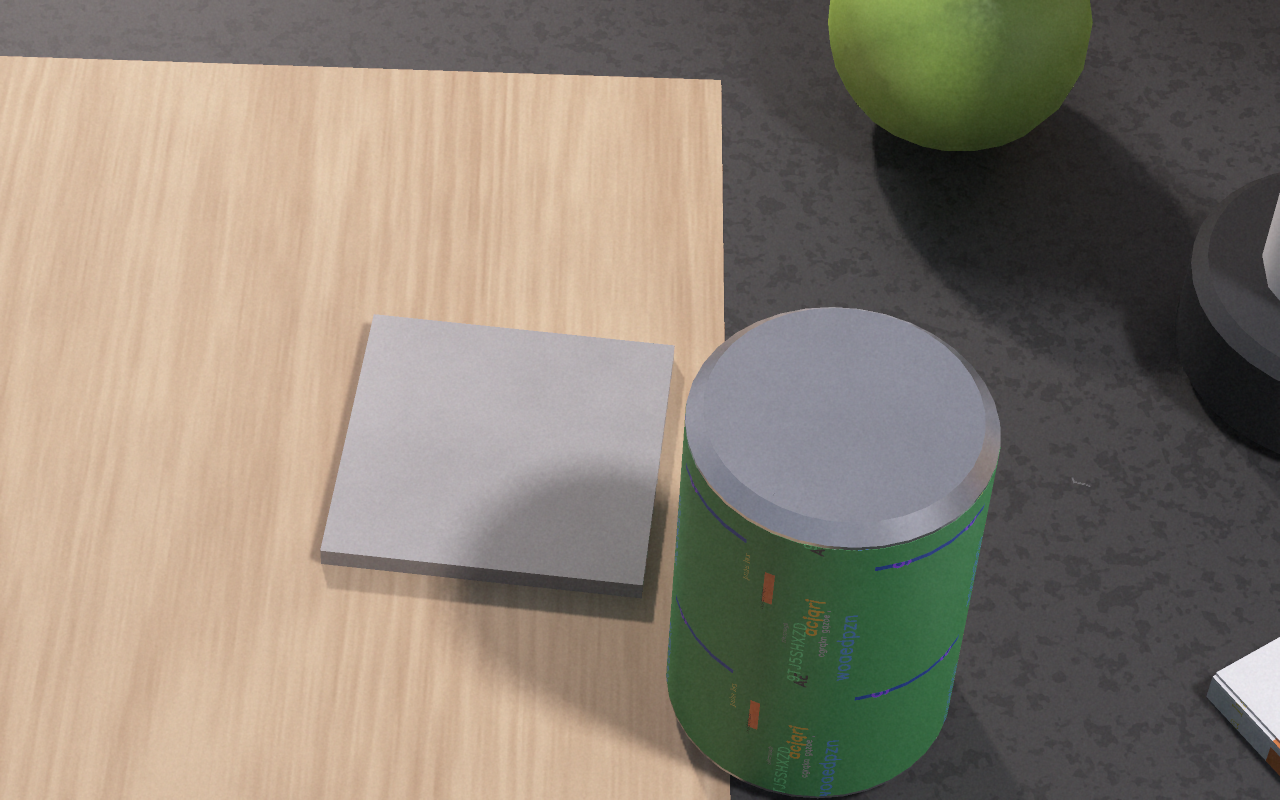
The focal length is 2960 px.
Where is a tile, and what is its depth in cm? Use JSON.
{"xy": [502, 456], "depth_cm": 81.3}
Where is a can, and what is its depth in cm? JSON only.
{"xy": [826, 547], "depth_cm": 66.9}
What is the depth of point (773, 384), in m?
0.69
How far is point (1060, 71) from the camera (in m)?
0.87
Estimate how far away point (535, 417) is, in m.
0.82
